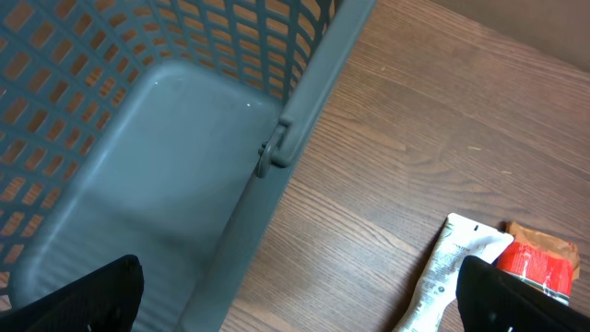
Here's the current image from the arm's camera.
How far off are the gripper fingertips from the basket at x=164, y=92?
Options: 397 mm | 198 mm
397 mm
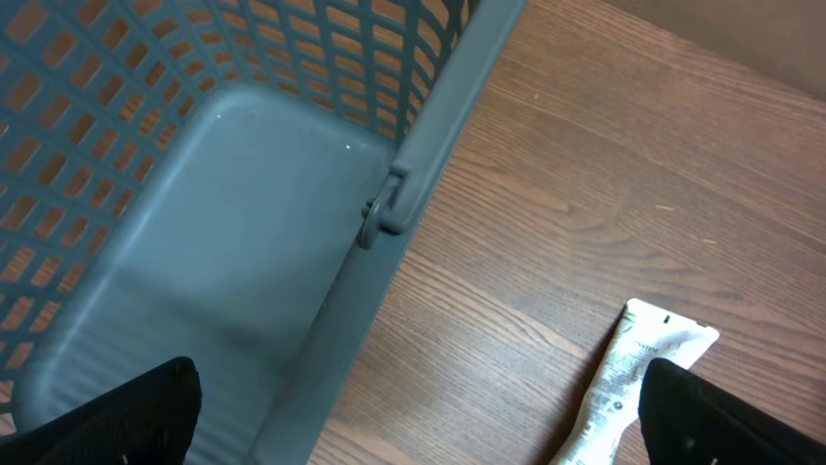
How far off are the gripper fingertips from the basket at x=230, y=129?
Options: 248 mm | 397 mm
397 mm
